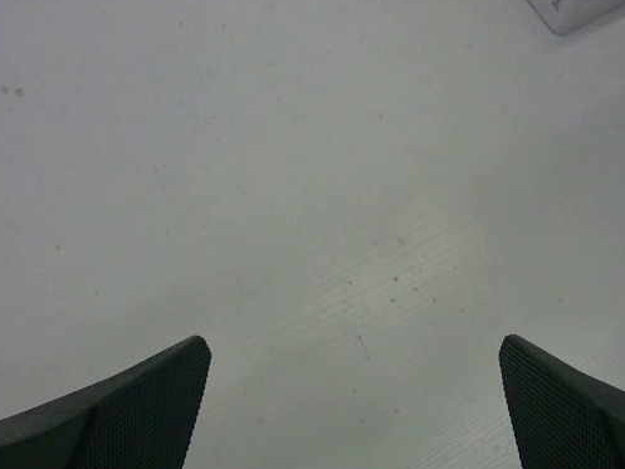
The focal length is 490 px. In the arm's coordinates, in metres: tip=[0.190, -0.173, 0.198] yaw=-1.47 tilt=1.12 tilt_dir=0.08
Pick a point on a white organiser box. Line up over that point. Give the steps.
White organiser box: pixel (566, 8)
Spot straight below the gripper: (345, 404)
Offset right in the image ≈ 0.172 m
Offset up in the image ≈ 0.308 m
Image right, in the arm's axes = (cos(yaw), sin(yaw)) = (cos(-1.47), sin(-1.47)) = (0.101, -0.995)
Image up, in the arm's axes = (-sin(yaw), cos(yaw)) = (0.995, 0.101)
Move = offset right × image right + offset up × image up = 0.172 × (0.101, -0.995) + 0.308 × (0.995, 0.101) = (0.324, -0.140) m
Target = tip + move = (0.190, -0.173) + (0.324, -0.140) = (0.514, -0.313) m
Length of the move = √(0.324² + (-0.140)²) = 0.353 m
Lined up before the move (within 0.02 m)? 0.353 ≥ 0.02, so no
